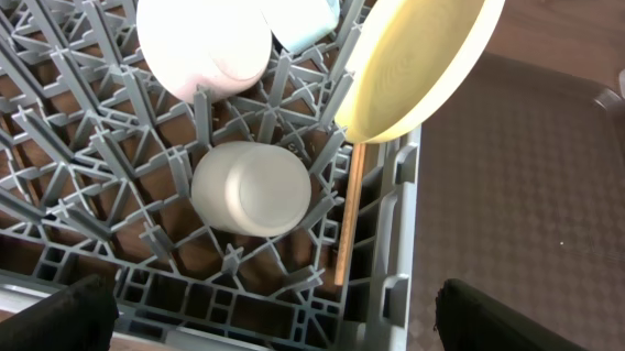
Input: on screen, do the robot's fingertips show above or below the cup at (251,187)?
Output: below
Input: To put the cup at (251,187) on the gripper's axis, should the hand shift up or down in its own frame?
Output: down
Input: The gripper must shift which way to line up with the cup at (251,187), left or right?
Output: left
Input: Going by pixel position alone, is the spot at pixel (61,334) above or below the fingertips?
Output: below
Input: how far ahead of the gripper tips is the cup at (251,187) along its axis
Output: about 0.118 m
